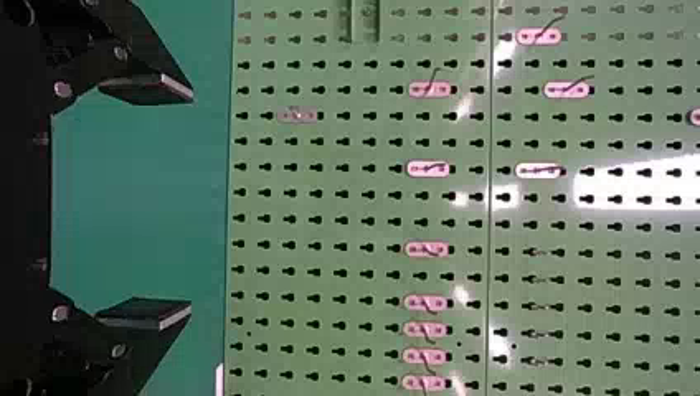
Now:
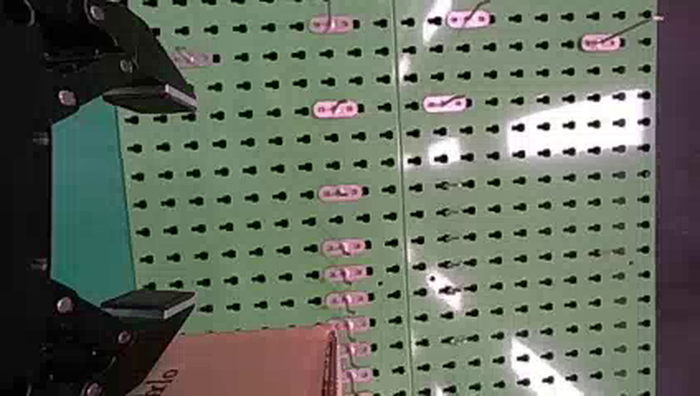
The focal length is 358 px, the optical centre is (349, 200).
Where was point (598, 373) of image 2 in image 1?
out of view
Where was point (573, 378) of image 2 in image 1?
out of view
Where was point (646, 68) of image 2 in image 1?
out of view
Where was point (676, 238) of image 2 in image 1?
out of view
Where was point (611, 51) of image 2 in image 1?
out of view
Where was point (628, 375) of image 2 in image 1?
out of view
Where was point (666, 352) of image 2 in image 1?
out of view
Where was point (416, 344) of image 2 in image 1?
out of view
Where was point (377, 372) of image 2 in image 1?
out of view
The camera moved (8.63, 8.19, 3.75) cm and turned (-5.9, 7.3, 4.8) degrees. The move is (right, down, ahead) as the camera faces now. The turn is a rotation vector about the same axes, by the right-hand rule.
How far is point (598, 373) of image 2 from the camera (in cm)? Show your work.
In image 1: out of view, so can't triangulate
Estimated depth ≈ 84.2 cm
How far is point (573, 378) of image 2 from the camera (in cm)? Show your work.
In image 1: out of view, so can't triangulate
Estimated depth ≈ 83.7 cm
